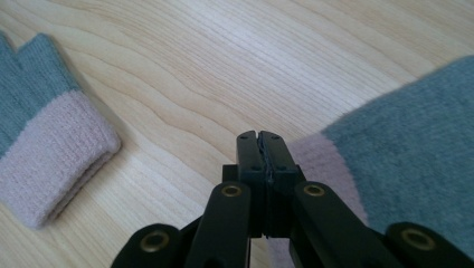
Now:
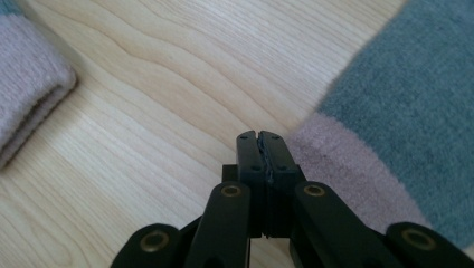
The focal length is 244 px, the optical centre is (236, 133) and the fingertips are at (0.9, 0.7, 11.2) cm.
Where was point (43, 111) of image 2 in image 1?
[91, 171]
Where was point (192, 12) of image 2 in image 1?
[220, 88]
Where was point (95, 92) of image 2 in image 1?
[135, 154]
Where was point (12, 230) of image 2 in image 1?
out of view
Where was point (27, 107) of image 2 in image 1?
[81, 171]
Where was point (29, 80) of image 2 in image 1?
[85, 149]
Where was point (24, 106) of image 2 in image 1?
[79, 171]
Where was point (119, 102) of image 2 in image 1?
[155, 165]
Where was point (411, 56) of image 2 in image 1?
[414, 117]
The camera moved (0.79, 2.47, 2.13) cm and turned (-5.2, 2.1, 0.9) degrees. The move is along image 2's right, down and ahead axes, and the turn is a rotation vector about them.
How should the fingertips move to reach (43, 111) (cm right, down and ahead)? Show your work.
In image 1: (91, 171)
Lens distortion: small
With the camera's turn undone = (91, 171) rotated by (5.2, -2.1, -0.9) degrees = (81, 152)
Disparity in y = 152 − 111 = 41 px
Pixels from centre = 152 − 133 = 19 px
Depth = (focal length × move down − pixels from centre × move ahead) ÷ disparity = (244 × 2.47 − 19 × 2.13) ÷ 41 = (602.68 − 40.47) ÷ 41 = 562.21 ÷ 41 = 13.7 cm
Right of the camera ≈ -11.0 cm
Down from the camera ≈ -1.3 cm
From the fingertips = (right, down, depth) − fingertips = (-11.0, -1.3, 13.7) − (0.9, 0.7, 11.2) = (-11.9, -2.0, 2.5) cm
Between the fingers? no
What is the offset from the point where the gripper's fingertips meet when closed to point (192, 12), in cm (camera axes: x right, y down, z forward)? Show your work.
In image 1: (220, 88)
Lens distortion: small
With the camera's turn undone = (220, 88) rotated by (5.2, -2.1, -0.9) degrees = (210, 65)
Disparity in y = 65 − 12 = 53 px
Pixels from centre = 65 − 133 = -68 px
Depth = (focal length × move down − pixels from centre × move ahead) ÷ disparity = (244 × 2.47 − (-68) × 2.13) ÷ 53 = (602.68 − (-144.84)) ÷ 53 = 747.52 ÷ 53 = 14.1 cm
Right of the camera = (x − centre x) × depth ÷ focal length = (192 − 236) × 14.1 ÷ 244 = -2.5 cm
Down from the camera = (y − centre y) × depth ÷ focal length = (12 − 133) × 14.1 ÷ 244 = -7.0 cm
From the fingertips = (right, down, depth) − fingertips = (-2.5, -7.0, 14.1) − (0.9, 0.7, 11.2) = (-3.4, -7.7, 2.9) cm
Between the fingers? no
